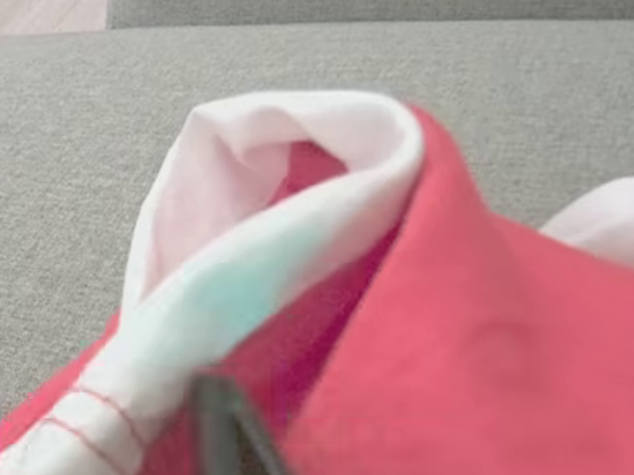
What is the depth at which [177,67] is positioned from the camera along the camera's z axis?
1.000ft

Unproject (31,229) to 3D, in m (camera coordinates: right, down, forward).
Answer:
(-0.083, -0.004, 0.229)

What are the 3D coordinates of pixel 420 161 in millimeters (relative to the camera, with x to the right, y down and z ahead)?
(14, -11, 127)

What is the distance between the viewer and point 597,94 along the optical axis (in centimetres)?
25.2

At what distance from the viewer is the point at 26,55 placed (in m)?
0.342

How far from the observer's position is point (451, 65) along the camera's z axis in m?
0.279

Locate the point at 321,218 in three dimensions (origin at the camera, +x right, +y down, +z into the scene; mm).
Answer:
(0, -3, 117)

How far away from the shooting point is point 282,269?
4.43 inches

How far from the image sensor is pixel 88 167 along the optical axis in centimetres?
25.2

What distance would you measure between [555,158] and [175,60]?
14.7cm

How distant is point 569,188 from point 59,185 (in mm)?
140

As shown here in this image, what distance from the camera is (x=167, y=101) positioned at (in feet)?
0.923

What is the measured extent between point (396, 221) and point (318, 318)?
0.061 feet

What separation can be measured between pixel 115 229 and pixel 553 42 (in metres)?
0.151

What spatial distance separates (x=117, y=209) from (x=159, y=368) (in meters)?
0.137

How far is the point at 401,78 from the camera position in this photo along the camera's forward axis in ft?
0.906

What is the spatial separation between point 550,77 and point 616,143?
0.042 m

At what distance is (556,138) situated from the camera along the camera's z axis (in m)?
0.234
